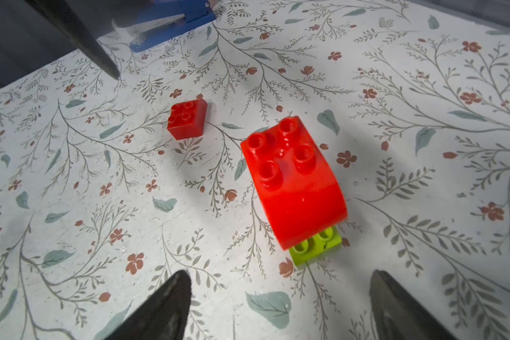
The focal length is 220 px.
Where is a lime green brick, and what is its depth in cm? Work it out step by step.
Pixel: (324, 241)
Endpoints: (292, 259), (339, 234)
Size in pixels = sqrt((339 - 292)**2 + (259 - 234)**2) = 53 px
Actual size ~ 3.1 cm
Depth = focal length * actual size / size in pixels = 220 * 3.1 / 53 = 12.9 cm
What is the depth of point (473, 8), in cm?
27.1
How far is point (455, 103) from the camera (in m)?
0.210
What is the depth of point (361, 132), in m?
0.212
